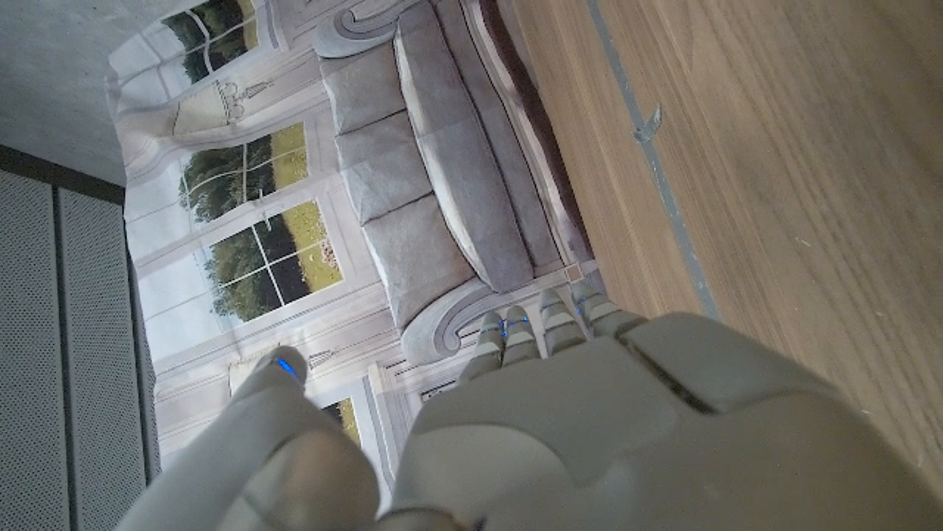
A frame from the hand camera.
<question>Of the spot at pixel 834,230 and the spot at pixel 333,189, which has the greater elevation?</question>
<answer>the spot at pixel 333,189</answer>
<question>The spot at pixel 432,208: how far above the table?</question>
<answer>about 24.3 cm</answer>
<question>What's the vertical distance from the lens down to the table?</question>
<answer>about 15.5 cm</answer>
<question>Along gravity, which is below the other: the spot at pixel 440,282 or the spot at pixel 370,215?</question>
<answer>the spot at pixel 440,282</answer>
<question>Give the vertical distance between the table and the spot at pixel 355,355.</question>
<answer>about 44.4 cm</answer>
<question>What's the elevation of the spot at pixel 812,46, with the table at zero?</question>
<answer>about 0.0 cm</answer>
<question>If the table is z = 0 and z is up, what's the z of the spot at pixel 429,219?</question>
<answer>about 25.5 cm</answer>
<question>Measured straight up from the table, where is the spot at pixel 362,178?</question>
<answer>about 35.1 cm</answer>
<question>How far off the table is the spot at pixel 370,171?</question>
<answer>about 33.5 cm</answer>
